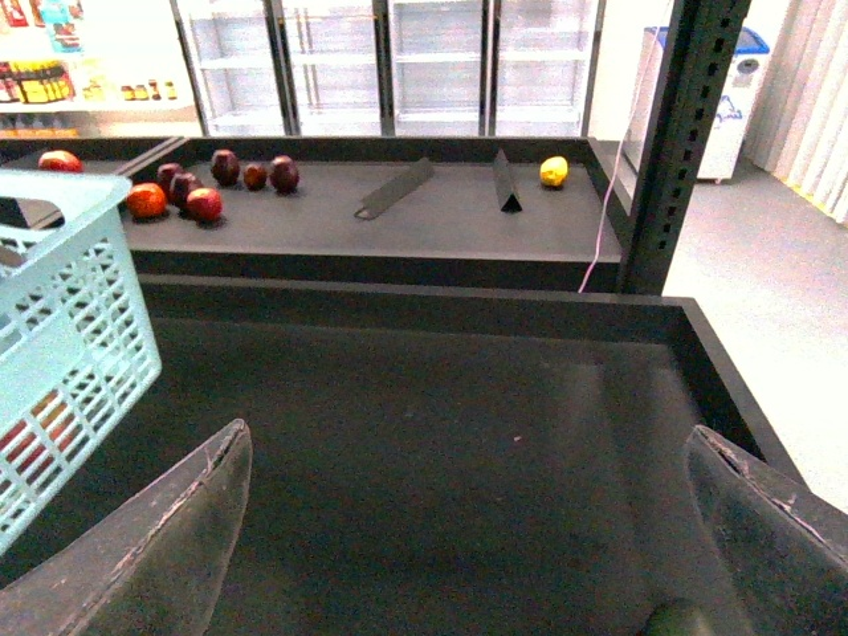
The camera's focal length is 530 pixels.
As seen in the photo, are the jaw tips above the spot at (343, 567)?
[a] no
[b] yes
[b] yes

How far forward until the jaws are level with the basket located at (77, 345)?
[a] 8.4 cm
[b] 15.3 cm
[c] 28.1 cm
[c] 28.1 cm

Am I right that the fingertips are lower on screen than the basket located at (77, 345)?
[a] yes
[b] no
[a] yes

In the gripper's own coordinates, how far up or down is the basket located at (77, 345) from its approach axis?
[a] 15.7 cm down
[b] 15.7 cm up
[a] 15.7 cm down

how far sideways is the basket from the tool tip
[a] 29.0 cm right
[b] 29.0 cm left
[b] 29.0 cm left

